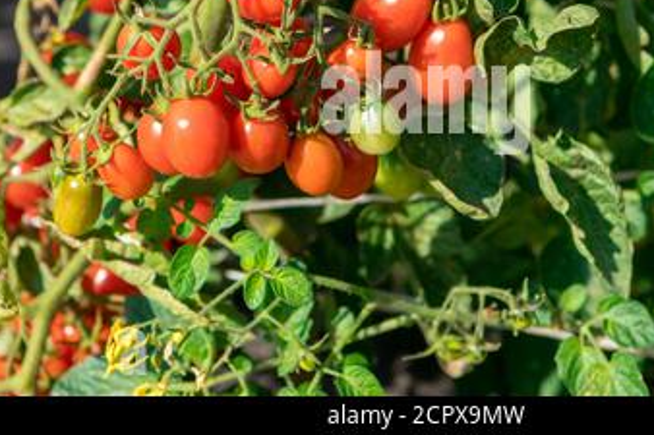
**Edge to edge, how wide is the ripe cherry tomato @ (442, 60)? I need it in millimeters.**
28mm.

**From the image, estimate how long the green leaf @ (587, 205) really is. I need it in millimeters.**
83mm.

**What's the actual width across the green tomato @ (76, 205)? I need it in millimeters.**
21mm.

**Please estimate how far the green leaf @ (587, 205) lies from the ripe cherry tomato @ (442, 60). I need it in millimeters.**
134mm.

